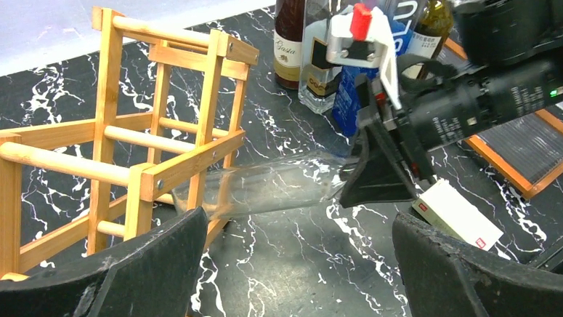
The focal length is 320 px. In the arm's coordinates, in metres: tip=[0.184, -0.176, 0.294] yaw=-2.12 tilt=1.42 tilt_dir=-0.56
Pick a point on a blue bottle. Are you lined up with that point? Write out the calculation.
Blue bottle: at (401, 21)
Going straight down, the gripper lands at: (278, 309)
Offset right in the image: about 0.125 m
Offset up in the image: about 0.288 m
Image right, in the arm's axes = (cos(yaw), sin(yaw)) = (cos(-2.12), sin(-2.12)) = (-0.522, -0.853)
Image up, in the arm's axes = (-sin(yaw), cos(yaw)) = (0.853, -0.522)
Move = offset right * image right + offset up * image up = 0.125 * (-0.522, -0.853) + 0.288 * (0.853, -0.522) = (0.180, -0.257) m
Target = tip + move = (0.184, -0.176) + (0.180, -0.257) = (0.364, -0.433) m
Distance to move = sqrt(0.180^2 + (-0.257)^2) = 0.314 m
Lined up (within 0.02 m)? 0.314 >= 0.02, so no
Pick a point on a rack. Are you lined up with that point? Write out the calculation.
Rack: at (142, 179)
Going straight down, the gripper lands at: (278, 309)
Offset right in the image: about -0.100 m
Offset up in the image: about 0.042 m
Image right, in the arm's axes = (cos(yaw), sin(yaw)) = (cos(-2.12), sin(-2.12)) = (-0.522, -0.853)
Image up, in the arm's axes = (-sin(yaw), cos(yaw)) = (0.853, -0.522)
Move = offset right * image right + offset up * image up = -0.100 * (-0.522, -0.853) + 0.042 * (0.853, -0.522) = (0.088, 0.063) m
Target = tip + move = (0.184, -0.176) + (0.088, 0.063) = (0.272, -0.113) m
Distance to move = sqrt(0.088^2 + 0.063^2) = 0.108 m
Lined up (within 0.02 m)? 0.108 >= 0.02, so no
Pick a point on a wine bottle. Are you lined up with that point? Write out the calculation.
Wine bottle: at (288, 36)
Going straight down, the gripper lands at: (278, 309)
Offset right in the image: about -0.006 m, ignoring height (the point only appears right of the landing spot because of the viewpoint)
Offset up in the image: about 0.380 m
Image right, in the arm's axes = (cos(yaw), sin(yaw)) = (cos(-2.12), sin(-2.12)) = (-0.522, -0.853)
Image up, in the arm's axes = (-sin(yaw), cos(yaw)) = (0.853, -0.522)
Move = offset right * image right + offset up * image up = -0.006 * (-0.522, -0.853) + 0.380 * (0.853, -0.522) = (0.327, -0.193) m
Target = tip + move = (0.184, -0.176) + (0.327, -0.193) = (0.511, -0.369) m
Distance to move = sqrt(0.327^2 + (-0.193)^2) = 0.380 m
Lined up (within 0.02 m)? 0.380 >= 0.02, so no
